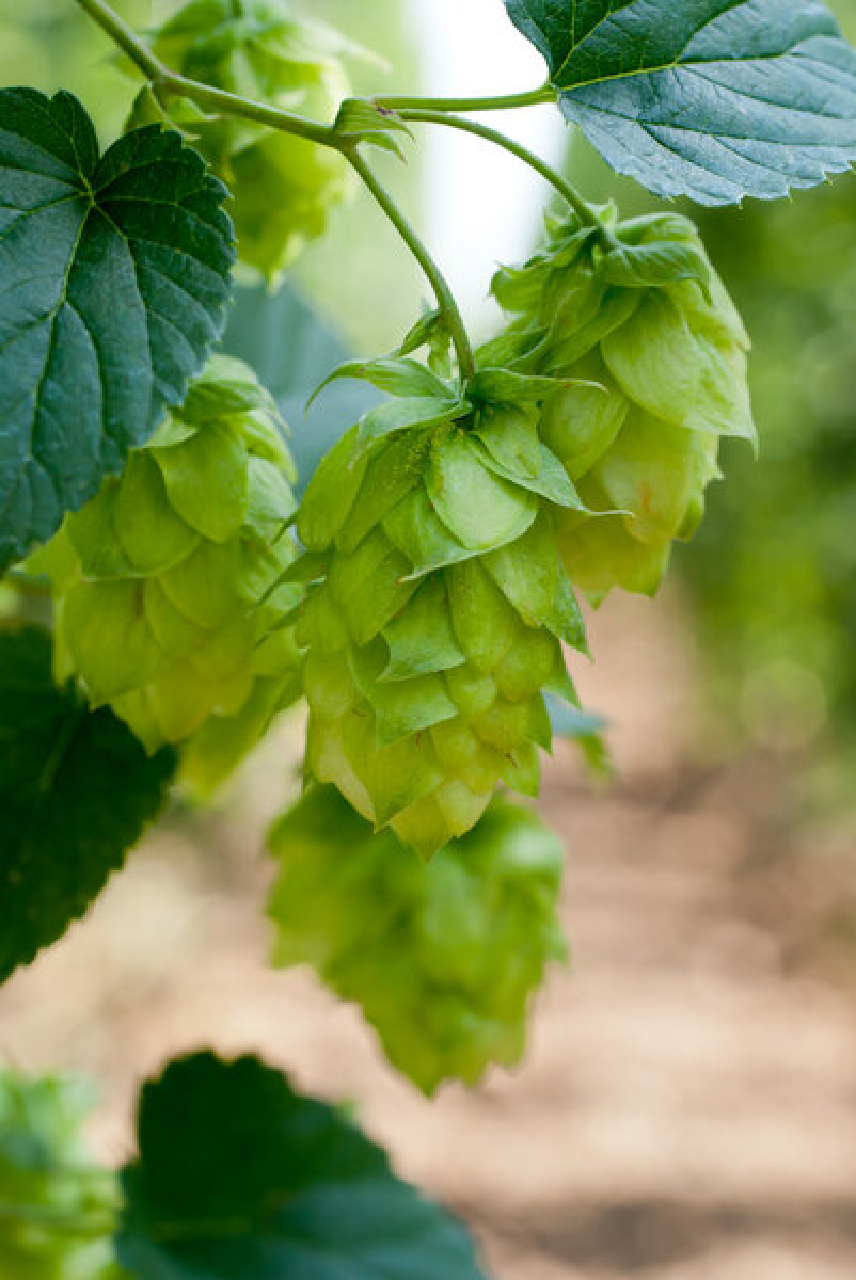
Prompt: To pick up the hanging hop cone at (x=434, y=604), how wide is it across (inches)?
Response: 1.0 inches

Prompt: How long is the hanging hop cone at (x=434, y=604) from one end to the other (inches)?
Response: 1.7 inches

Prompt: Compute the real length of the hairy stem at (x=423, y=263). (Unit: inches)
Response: 1.0 inches

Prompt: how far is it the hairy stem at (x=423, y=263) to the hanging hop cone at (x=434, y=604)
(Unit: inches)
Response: 1.3 inches

